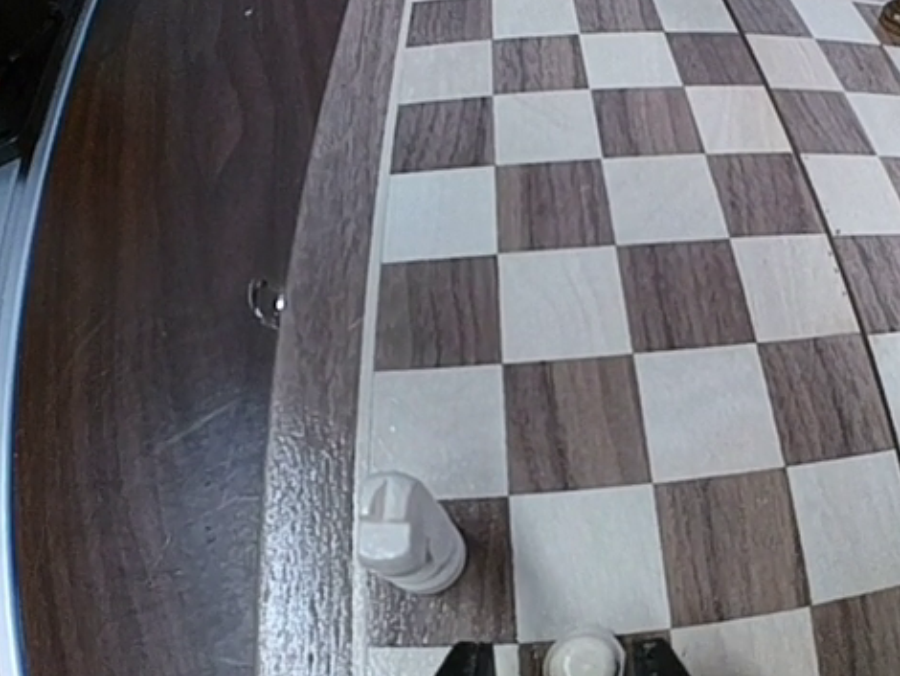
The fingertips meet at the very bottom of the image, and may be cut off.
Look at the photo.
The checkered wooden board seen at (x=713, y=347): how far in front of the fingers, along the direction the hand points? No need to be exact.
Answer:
Roughly 3 in ahead of the tips.
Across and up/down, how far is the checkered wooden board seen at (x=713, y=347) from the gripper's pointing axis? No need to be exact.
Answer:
Go 1 in to the right and 1 in up.
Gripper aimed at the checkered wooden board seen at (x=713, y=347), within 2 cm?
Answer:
no
